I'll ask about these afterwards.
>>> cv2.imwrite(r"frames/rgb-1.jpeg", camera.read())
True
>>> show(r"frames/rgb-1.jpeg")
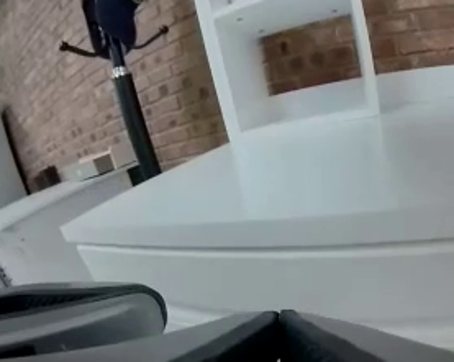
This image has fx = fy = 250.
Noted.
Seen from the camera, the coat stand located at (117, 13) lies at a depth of 537mm.
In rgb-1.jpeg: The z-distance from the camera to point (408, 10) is 485mm.
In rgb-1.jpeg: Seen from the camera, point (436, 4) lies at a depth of 438mm.
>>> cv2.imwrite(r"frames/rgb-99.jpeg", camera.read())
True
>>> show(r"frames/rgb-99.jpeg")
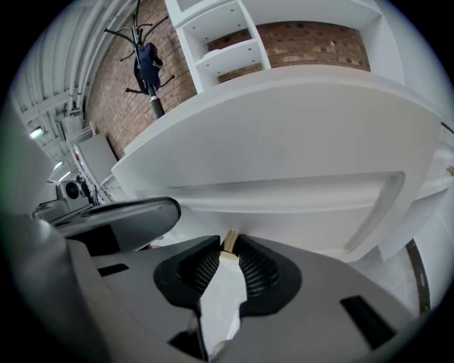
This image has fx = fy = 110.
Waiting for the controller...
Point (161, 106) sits 447mm from the camera.
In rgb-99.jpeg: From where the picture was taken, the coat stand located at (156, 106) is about 431mm away.
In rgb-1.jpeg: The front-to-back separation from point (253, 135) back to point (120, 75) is 88mm.
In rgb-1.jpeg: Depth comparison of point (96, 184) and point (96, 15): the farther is point (96, 184).
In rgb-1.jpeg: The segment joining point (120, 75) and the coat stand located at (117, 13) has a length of 154mm.
